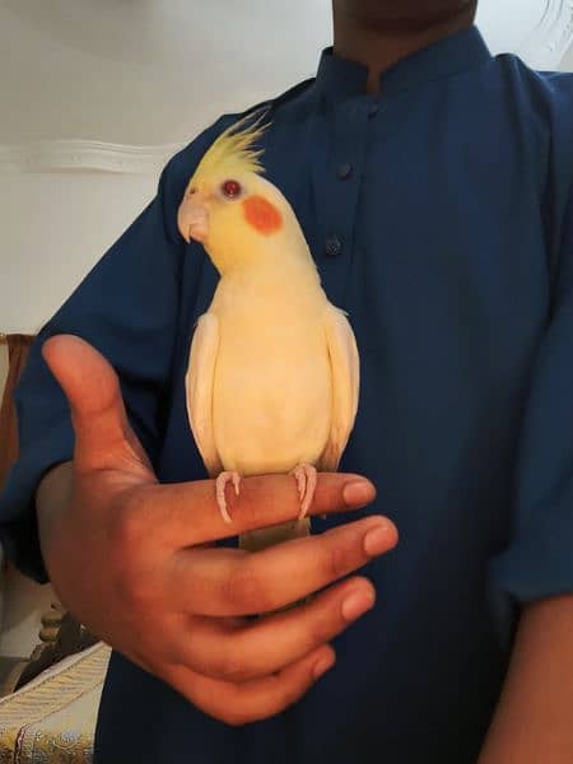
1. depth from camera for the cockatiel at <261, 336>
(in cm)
42.6
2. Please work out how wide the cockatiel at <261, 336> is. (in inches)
2.5
